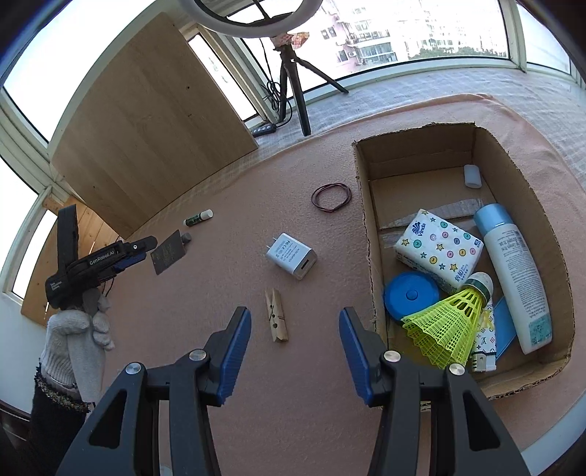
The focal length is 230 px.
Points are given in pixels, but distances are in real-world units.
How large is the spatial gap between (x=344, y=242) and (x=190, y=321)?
0.796 feet

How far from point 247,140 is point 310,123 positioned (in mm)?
142

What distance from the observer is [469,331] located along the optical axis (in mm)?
112

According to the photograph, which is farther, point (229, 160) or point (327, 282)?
point (229, 160)

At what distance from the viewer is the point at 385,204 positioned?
0.242m

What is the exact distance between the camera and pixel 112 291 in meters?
0.494

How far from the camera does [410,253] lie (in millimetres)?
178

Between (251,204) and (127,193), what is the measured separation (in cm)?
42.1

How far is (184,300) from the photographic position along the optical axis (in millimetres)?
327

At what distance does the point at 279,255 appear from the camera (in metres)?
0.253

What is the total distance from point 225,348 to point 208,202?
15.91 inches

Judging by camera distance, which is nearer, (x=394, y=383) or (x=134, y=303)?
(x=394, y=383)

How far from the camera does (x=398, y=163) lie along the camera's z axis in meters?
0.240

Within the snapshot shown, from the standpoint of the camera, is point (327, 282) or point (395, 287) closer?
point (395, 287)

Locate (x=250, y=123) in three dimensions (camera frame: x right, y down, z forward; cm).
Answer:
(-11.4, -34.5, 51.5)

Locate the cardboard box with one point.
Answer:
(370,227)

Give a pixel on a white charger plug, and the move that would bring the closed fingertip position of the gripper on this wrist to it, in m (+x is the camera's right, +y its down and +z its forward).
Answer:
(292,255), offset (-0.003, -0.036, 0.116)

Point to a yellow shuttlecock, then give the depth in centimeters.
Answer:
[445, 326], 11.5 centimeters

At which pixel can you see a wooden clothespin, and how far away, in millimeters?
[277, 315], 232 millimeters

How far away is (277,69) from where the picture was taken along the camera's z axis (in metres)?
0.365

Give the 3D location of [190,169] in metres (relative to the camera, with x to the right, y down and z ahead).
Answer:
(-0.247, -0.204, 0.472)
